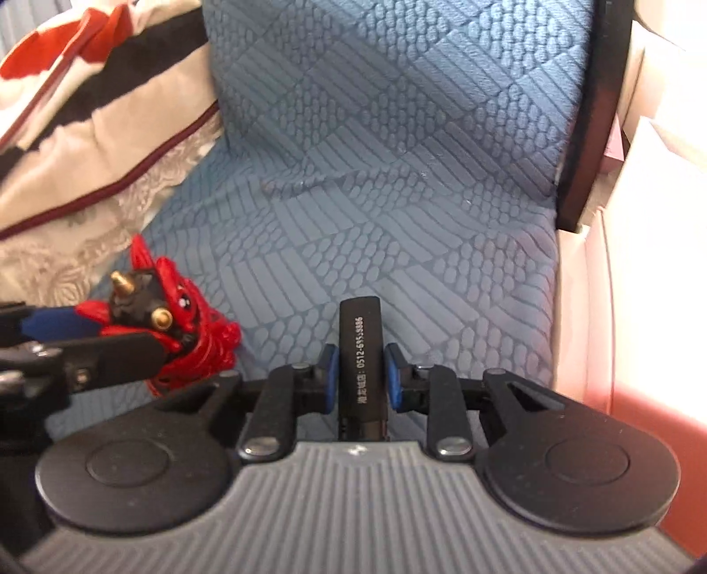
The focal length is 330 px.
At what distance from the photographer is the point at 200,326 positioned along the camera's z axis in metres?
0.143

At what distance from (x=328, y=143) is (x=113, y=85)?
222 mm

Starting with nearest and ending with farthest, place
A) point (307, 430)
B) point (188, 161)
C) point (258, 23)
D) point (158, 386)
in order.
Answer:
point (158, 386) → point (307, 430) → point (258, 23) → point (188, 161)

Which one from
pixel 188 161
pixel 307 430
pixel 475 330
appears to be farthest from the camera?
pixel 188 161

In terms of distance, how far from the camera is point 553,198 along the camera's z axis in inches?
9.66

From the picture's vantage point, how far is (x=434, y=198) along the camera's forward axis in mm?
262

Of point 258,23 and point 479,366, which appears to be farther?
point 258,23

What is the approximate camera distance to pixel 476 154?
0.255 m

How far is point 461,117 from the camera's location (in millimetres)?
239

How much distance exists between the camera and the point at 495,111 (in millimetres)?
220

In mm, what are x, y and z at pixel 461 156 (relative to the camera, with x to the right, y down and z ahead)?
(89, -99, 263)

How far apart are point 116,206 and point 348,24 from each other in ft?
0.844

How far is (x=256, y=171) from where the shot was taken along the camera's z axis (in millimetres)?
312

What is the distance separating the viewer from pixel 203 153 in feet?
1.052

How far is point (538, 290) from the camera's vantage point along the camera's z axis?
0.195 m

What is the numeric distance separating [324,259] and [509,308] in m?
0.130

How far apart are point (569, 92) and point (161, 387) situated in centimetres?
31.3

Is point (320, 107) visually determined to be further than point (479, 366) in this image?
Yes

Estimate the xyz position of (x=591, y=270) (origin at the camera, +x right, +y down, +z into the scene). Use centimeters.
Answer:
(17.2, 0.0, 19.9)

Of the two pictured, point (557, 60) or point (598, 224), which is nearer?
point (557, 60)

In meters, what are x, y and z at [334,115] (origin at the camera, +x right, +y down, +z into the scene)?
(-0.022, -0.145, 0.282)

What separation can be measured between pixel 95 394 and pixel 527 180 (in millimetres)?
385

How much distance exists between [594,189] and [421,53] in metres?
0.178
